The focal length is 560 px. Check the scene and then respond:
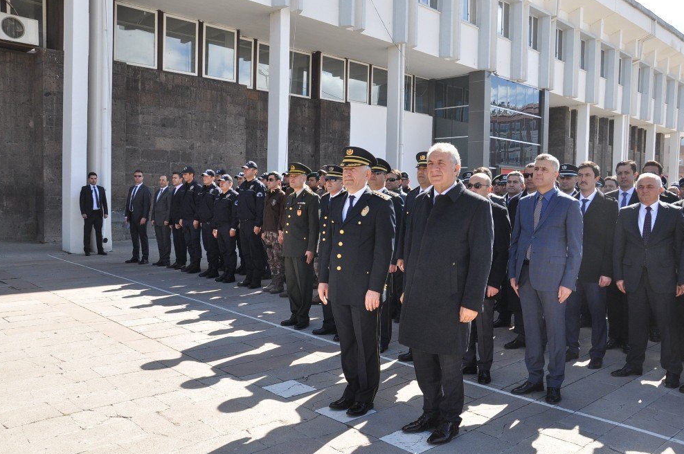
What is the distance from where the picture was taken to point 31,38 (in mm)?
14158

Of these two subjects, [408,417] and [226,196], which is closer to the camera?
[408,417]

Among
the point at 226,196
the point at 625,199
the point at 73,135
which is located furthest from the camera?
the point at 73,135

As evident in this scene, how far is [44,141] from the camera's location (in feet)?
47.4

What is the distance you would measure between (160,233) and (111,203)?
178 inches

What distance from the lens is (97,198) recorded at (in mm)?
12905

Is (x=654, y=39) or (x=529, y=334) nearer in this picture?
(x=529, y=334)

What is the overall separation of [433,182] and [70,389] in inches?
133

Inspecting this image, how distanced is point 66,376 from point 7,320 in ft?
8.14

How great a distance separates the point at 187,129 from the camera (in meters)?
16.8

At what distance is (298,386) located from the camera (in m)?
4.82

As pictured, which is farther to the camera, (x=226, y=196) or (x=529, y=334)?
(x=226, y=196)

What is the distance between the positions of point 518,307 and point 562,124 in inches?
992

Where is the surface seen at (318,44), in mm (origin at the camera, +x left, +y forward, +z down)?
(815, 19095, -6223)

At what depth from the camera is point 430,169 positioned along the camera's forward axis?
3.76 metres

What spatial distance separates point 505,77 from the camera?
22.8m

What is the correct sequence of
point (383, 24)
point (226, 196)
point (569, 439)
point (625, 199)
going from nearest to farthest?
point (569, 439), point (625, 199), point (226, 196), point (383, 24)

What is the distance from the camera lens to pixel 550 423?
4.14 metres

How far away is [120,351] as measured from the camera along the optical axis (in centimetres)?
566

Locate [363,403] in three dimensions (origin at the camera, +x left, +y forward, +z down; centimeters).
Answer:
(-16, 425, 134)

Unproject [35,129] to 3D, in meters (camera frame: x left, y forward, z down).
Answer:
(8.05, 14.72, -2.57)

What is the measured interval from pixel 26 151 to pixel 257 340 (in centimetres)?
1171

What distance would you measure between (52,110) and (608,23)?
26.3m
